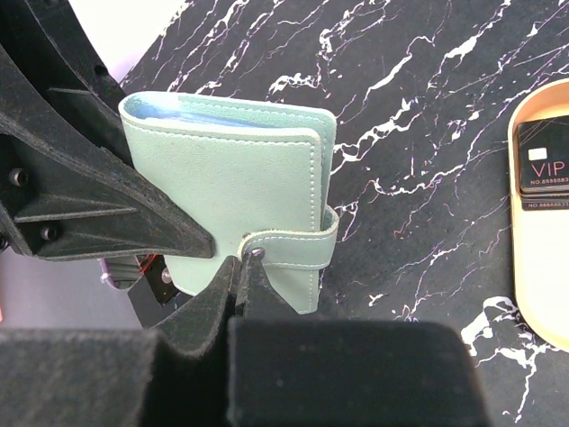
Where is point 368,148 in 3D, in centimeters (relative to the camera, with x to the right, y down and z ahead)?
(8.3, -6.5, 39.4)

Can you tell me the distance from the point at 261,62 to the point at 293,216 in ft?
1.278

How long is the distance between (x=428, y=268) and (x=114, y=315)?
1.348 ft

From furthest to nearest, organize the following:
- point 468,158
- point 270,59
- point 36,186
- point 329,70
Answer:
point 270,59
point 329,70
point 468,158
point 36,186

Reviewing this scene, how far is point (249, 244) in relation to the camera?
151 mm

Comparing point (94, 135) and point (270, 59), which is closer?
point (94, 135)

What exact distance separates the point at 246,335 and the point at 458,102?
0.381m

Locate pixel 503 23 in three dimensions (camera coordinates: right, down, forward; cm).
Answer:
(19.4, -16.8, 35.7)

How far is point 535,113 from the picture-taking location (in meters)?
0.310

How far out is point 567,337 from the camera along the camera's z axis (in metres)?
0.288

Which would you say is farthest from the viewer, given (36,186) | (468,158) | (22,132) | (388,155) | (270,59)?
(270,59)

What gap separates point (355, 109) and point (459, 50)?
0.350ft

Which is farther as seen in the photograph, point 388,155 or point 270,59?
point 270,59

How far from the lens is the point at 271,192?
0.137 m

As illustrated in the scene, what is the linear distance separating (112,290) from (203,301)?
500 millimetres

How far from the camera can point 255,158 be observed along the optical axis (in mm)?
129

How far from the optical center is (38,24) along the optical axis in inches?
5.30

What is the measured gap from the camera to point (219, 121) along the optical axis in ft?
0.446

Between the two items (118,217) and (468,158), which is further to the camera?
(468,158)

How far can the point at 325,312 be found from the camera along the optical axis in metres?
0.381

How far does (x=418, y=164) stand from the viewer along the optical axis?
0.368 meters

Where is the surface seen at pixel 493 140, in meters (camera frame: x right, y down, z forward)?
(0.178, -0.062, 0.342)

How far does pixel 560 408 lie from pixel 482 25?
0.321 m
